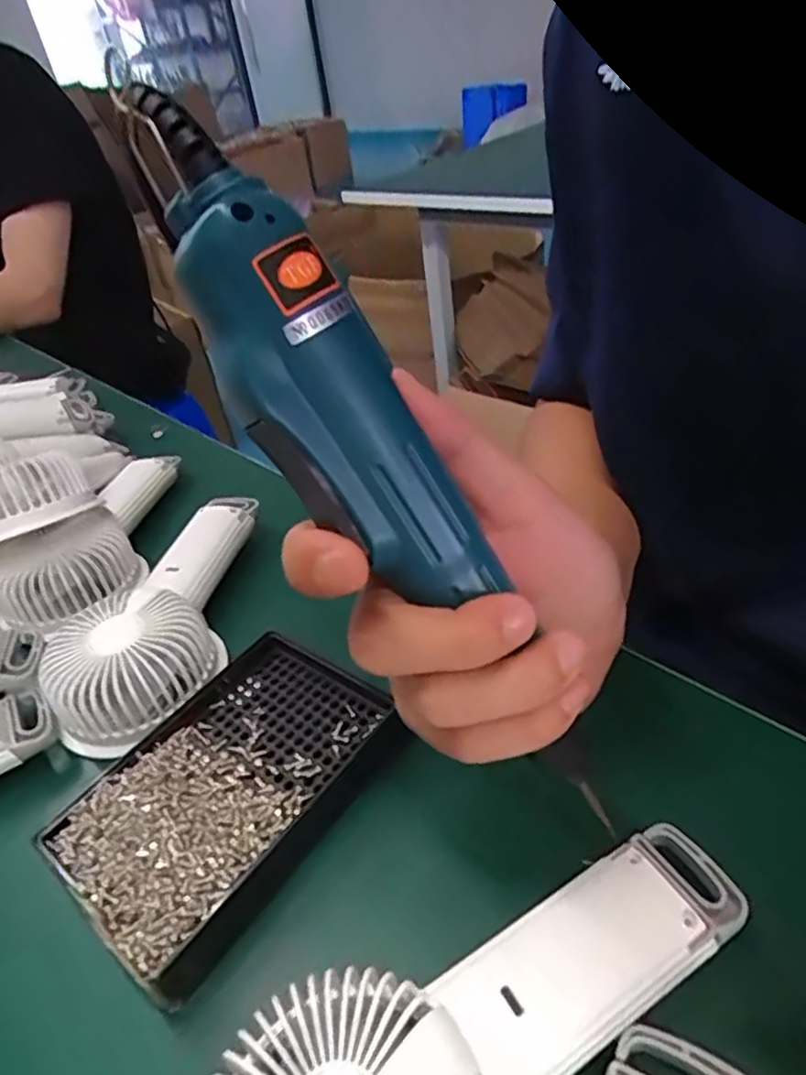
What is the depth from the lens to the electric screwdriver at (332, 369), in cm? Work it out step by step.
Edge pixels: (125, 76), (443, 605)
True size across the line of sight ~ 16.9 cm
Size in pixels = sqrt((443 - 125)**2 + (605 - 76)**2) = 617 px
Focal length ~ 660 px
Distance from the camera = focal length * true size / size in pixels = 660 * 16.9 / 617 = 18.1 cm
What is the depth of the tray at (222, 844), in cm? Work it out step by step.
Edge pixels: (96, 934), (365, 682)
True size across the line of sight ~ 16.1 cm
Size in pixels = sqrt((365 - 96)**2 + (934 - 682)**2) = 369 px
Distance from the camera = focal length * true size / size in pixels = 660 * 16.1 / 369 = 28.8 cm
